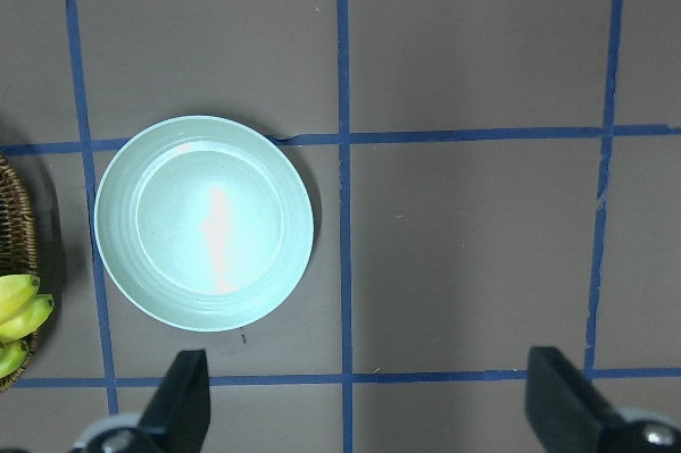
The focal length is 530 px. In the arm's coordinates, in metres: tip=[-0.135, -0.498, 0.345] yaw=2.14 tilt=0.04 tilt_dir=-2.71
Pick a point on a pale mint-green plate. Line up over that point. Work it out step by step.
Pale mint-green plate: at (204, 228)
Where the gripper would land: (347, 210)
Offset right in the picture ≈ -0.134 m
Offset up in the picture ≈ -0.015 m
Picture right, in the arm's axes = (cos(yaw), sin(yaw)) = (cos(2.14), sin(2.14)) = (-0.539, 0.842)
Picture up, in the arm's axes = (-sin(yaw), cos(yaw)) = (-0.842, -0.539)
Move = offset right × picture right + offset up × picture up = -0.134 × (-0.539, 0.842) + (-0.015) × (-0.842, -0.539) = (0.085, -0.105) m
Target = tip + move = (-0.135, -0.498) + (0.085, -0.105) = (-0.050, -0.603) m
Length of the move = √(0.085² + (-0.105)²) = 0.135 m
Lined up already (within 0.02 m)? 0.135 ≥ 0.02, so no
